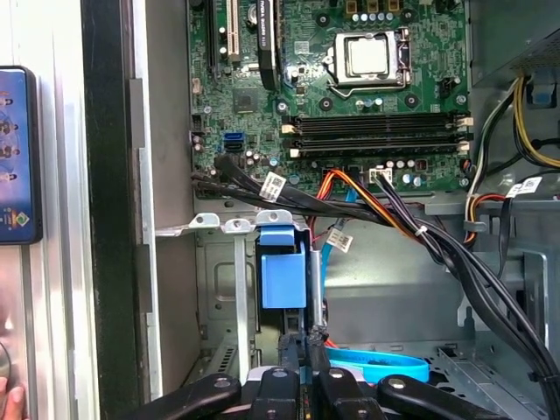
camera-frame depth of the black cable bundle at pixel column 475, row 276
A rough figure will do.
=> 22 cm.
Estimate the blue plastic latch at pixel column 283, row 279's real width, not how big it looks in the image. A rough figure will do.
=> 2 cm.
